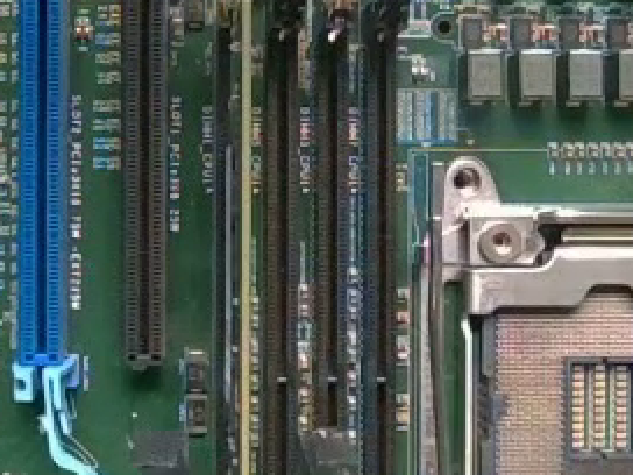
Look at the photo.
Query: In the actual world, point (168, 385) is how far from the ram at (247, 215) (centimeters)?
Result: 4.0 cm
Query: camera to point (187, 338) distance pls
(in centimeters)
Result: 19.3 cm
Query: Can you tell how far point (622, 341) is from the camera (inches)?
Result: 8.0 in
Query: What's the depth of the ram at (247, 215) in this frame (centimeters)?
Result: 19.1 cm
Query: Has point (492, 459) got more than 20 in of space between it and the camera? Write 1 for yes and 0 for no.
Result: 0
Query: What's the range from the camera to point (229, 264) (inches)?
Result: 7.6 in
